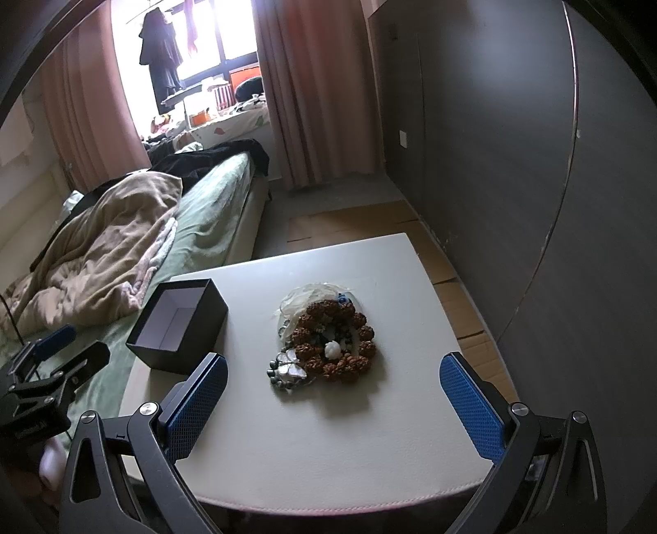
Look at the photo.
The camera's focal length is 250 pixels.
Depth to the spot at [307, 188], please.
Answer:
Around 166.8cm.
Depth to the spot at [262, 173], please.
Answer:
Around 135.6cm.
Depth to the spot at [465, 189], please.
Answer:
Around 71.7cm.
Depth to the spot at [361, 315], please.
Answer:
Around 27.0cm.
